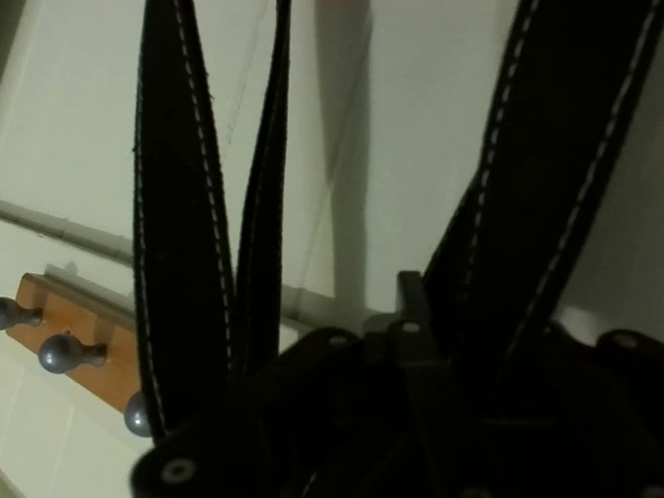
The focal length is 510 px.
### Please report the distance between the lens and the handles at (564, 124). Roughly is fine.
11 cm.

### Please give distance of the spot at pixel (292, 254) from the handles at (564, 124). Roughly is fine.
17 cm.

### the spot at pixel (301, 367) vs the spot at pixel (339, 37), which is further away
The spot at pixel (339, 37).

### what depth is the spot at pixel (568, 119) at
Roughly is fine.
11 cm.

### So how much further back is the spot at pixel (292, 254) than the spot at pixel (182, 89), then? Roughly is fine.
13 cm.

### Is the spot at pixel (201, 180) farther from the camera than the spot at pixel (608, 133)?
Yes.

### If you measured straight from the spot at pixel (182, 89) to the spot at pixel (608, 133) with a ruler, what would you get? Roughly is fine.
10 cm.

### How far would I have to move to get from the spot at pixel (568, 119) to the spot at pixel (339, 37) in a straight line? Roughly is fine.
19 cm.

